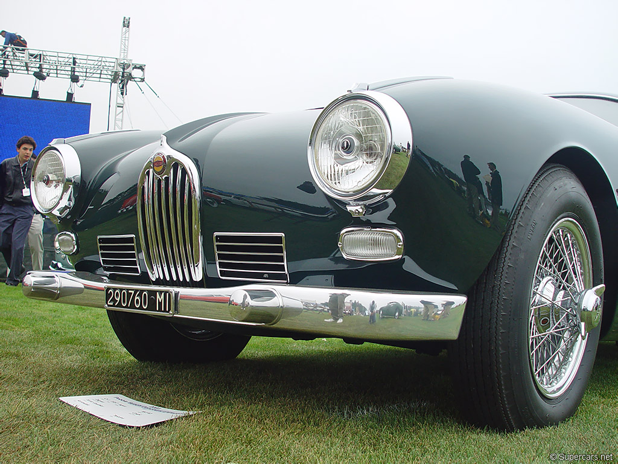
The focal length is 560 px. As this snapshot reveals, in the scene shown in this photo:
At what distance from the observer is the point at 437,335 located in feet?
4.80

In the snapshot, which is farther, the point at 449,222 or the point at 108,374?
the point at 108,374

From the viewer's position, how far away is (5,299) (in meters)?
4.89

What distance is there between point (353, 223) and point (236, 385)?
1043mm

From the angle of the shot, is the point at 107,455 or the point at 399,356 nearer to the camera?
the point at 107,455

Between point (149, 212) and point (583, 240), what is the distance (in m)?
1.53

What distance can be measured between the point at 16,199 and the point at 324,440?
16.8ft

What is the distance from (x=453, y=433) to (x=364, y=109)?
0.98 metres

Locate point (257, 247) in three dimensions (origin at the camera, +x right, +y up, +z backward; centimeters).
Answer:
(-16, -5, -179)

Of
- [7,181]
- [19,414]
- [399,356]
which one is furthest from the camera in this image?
[7,181]

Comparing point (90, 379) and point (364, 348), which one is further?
point (364, 348)

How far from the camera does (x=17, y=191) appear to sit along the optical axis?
18.5 feet

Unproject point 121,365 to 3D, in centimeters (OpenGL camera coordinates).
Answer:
(-90, -64, -269)

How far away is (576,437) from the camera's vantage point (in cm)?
165

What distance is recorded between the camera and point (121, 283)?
2.02 meters

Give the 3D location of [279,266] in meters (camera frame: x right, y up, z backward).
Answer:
(-0.09, -0.11, -1.76)

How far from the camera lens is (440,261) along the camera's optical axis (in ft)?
5.11

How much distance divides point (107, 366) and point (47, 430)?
1.06 m

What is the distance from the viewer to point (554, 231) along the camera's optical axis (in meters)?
1.82

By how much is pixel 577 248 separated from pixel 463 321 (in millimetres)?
616

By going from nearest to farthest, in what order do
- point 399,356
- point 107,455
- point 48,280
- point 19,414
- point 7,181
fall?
1. point 107,455
2. point 19,414
3. point 48,280
4. point 399,356
5. point 7,181

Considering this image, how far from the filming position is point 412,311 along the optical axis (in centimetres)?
145

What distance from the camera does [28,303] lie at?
4.81 meters
